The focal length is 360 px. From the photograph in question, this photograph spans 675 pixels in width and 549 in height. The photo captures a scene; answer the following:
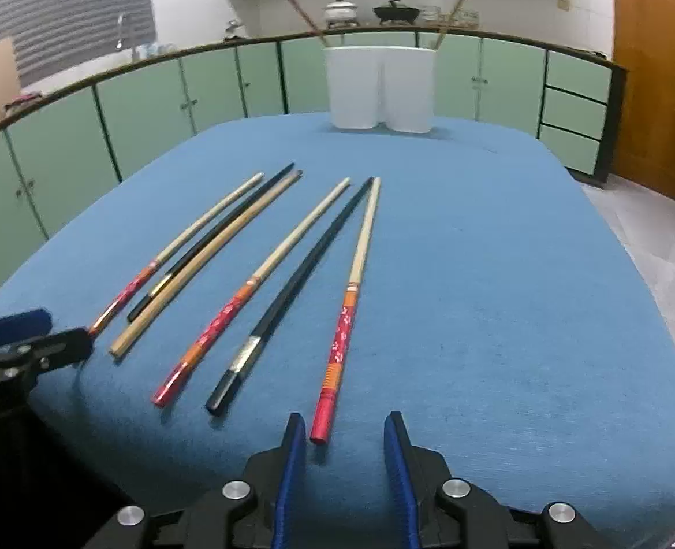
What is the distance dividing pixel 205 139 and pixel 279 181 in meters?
0.302

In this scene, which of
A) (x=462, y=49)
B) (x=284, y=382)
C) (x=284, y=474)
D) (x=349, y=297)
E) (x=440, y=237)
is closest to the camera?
(x=284, y=474)

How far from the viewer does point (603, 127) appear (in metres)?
1.448

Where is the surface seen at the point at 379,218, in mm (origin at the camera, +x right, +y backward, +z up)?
(30, -254, 41)

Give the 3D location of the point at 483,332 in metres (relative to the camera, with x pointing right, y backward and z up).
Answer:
(0.071, -0.161, -0.026)

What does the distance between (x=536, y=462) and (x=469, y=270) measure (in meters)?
0.119

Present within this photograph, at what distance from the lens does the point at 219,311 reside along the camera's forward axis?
0.184 meters

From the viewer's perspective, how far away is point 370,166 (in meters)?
0.343

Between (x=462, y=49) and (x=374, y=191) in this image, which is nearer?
(x=374, y=191)

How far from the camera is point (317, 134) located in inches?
18.22

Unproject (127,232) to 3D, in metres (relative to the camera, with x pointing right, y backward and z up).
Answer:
(-0.191, -0.284, 0.045)

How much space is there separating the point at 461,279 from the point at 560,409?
0.303 ft

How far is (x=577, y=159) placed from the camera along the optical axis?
1.643 m

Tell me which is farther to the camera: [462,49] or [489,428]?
[462,49]

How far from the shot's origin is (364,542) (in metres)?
0.103

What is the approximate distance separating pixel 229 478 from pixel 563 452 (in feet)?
0.439

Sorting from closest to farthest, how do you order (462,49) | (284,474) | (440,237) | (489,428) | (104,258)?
1. (284,474)
2. (489,428)
3. (440,237)
4. (104,258)
5. (462,49)

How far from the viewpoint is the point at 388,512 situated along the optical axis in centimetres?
10.2

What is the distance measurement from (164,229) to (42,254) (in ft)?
0.590

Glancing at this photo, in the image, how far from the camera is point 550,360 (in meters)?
0.143

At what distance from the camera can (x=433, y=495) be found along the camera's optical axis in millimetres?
71

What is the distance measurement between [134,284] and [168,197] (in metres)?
0.157

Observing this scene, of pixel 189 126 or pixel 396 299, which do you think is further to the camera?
pixel 189 126
